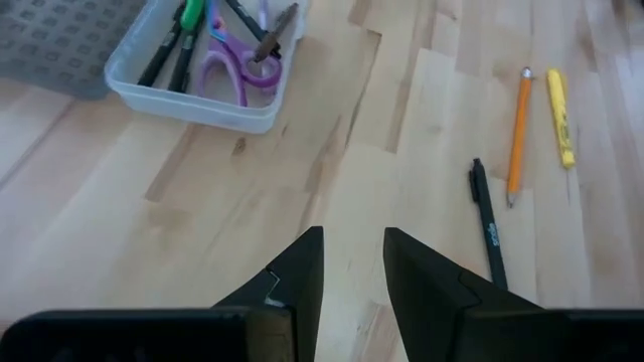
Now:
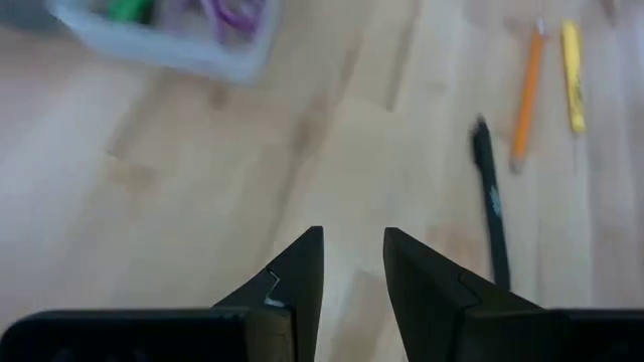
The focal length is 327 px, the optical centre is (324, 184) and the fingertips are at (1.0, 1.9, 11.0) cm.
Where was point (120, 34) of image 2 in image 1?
[160, 99]
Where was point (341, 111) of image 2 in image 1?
[349, 154]
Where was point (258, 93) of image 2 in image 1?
[275, 142]
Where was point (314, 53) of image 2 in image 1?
[323, 105]
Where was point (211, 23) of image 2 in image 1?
[235, 84]
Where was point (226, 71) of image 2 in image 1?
[247, 125]
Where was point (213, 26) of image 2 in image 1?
[236, 86]
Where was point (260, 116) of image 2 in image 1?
[277, 162]
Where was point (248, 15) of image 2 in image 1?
[266, 75]
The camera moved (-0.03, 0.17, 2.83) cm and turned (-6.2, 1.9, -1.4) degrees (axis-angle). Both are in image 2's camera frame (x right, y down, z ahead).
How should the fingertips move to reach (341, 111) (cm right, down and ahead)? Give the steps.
In image 1: (349, 154)
Lens distortion: small
Without the rotation = (349, 154) rotated by (6.2, -1.9, 1.4) degrees = (340, 118)
Parallax in y = 118 - 111 = 7 px, too small to triangulate
Estimated depth: about 25.2 cm
Right of the camera = (x - centre x) * depth / focal length = (341 - 324) * 25.2 / 327 = 1.3 cm
Down from the camera = (y - centre y) * depth / focal length = (111 - 184) * 25.2 / 327 = -5.6 cm
Offset = (right, down, depth) - fingertips = (1.3, -5.6, 25.2) - (1.0, 1.9, 11.0) = (0.3, -7.5, 14.2) cm
Between the fingers? no
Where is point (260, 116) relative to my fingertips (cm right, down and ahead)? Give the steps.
In image 1: (277, 162)
Lens distortion: small
Without the rotation = (277, 162) rotated by (6.2, -1.9, 1.4) degrees = (266, 125)
Parallax in y = 125 - 116 = 9 px, too small to triangulate
Estimated depth: about 23.7 cm
Right of the camera = (x - centre x) * depth / focal length = (260 - 324) * 23.7 / 327 = -4.6 cm
Down from the camera = (y - centre y) * depth / focal length = (116 - 184) * 23.7 / 327 = -4.9 cm
Offset = (right, down, depth) - fingertips = (-4.6, -4.9, 23.7) - (1.0, 1.9, 11.0) = (-5.6, -6.8, 12.7) cm
Between the fingers? no
